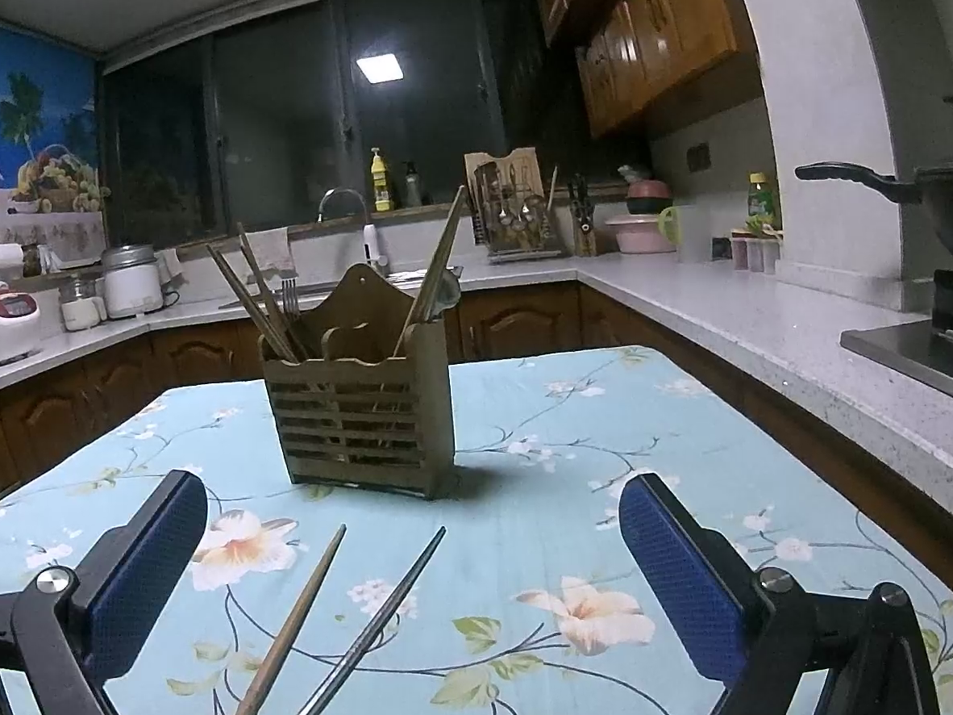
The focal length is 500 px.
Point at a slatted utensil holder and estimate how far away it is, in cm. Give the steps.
Pixel: (356, 424)
Opposite edges: (267, 393), (448, 377)
Size in the image = sqrt((448 - 267)^2 + (393 - 377)^2) = 182 px
True size: about 15.6 cm
Distance = focal length * true size / size in the image = 500 * 15.6 / 182 = 42.9 cm
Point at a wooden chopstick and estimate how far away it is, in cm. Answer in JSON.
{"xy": [267, 671], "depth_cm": 20.6}
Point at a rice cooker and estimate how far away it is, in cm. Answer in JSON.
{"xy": [132, 289], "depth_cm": 181.0}
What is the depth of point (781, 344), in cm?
42.9
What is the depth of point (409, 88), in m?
2.009
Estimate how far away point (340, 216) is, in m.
1.992
